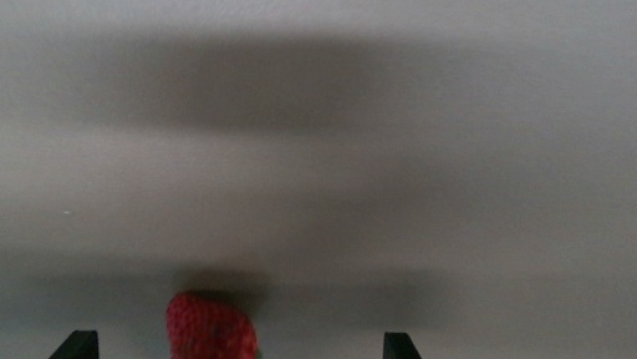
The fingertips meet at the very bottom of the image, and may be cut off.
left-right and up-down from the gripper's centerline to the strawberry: 1 centimeter left / 0 centimeters up
